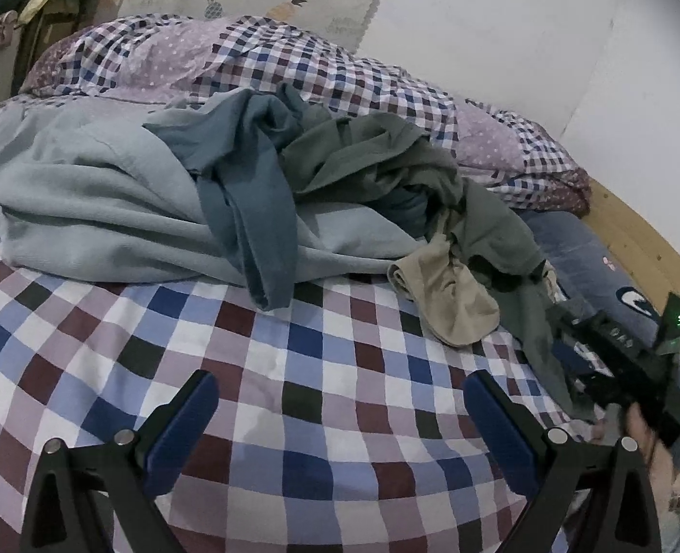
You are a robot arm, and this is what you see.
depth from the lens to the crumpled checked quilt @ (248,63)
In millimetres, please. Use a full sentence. The crumpled checked quilt @ (248,63) is at a depth of 527 mm.
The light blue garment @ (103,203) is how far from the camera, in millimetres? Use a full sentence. The z-distance from the camera to the light blue garment @ (103,203) is 167 mm.
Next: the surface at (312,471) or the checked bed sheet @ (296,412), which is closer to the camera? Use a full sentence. Depth-wise, of the surface at (312,471) and the checked bed sheet @ (296,412), the nearer is the surface at (312,471).
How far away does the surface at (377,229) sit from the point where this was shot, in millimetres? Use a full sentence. Measured from the camera, the surface at (377,229) is 278 mm away.
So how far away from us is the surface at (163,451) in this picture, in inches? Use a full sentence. The range from the camera to the surface at (163,451) is 2.4 in.
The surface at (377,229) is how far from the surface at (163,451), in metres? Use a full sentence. distance from the surface at (163,451) to the surface at (377,229) is roughly 0.250 m
